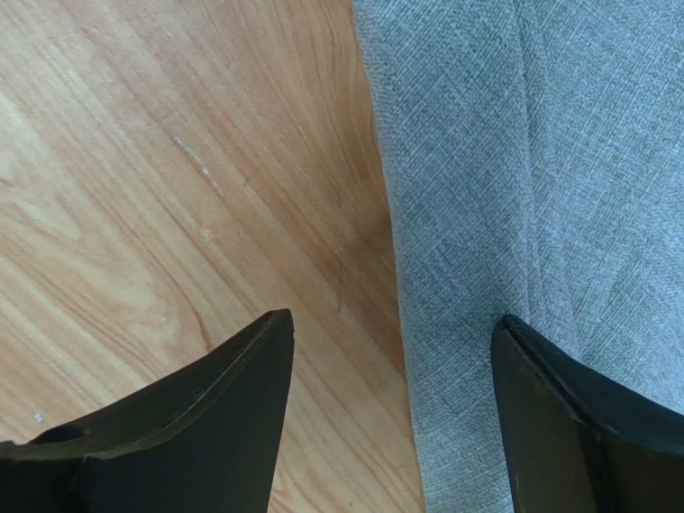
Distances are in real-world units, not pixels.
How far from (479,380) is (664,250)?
2.90 inches

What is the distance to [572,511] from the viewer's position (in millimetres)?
79

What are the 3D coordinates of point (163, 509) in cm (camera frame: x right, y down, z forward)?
(-2.1, 3.1, 7.2)

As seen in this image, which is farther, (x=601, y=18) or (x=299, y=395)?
(x=299, y=395)

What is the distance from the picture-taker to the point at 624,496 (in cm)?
6.1

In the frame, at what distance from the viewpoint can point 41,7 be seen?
14.0 centimetres

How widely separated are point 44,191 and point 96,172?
14 millimetres

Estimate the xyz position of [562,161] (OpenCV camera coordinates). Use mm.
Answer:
(63, -27, 161)

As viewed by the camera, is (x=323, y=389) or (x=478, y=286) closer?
(x=478, y=286)

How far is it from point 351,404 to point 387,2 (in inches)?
4.46

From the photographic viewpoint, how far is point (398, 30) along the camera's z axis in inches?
5.17

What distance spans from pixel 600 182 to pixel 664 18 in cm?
4.8

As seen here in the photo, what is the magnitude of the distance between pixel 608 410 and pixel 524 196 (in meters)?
0.080

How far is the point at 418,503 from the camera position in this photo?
0.627 feet

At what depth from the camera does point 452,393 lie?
16.3cm

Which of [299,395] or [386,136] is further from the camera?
[299,395]

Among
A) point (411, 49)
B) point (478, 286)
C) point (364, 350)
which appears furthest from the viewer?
point (364, 350)

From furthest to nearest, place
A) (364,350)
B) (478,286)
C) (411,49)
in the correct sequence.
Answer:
(364,350), (478,286), (411,49)

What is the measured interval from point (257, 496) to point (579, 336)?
0.110m

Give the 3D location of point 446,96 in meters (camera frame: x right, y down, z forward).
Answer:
(0.025, -0.038, 0.137)

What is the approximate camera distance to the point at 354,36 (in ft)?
0.489

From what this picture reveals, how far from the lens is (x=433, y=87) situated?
0.136 meters

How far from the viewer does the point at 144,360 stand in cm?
16.6
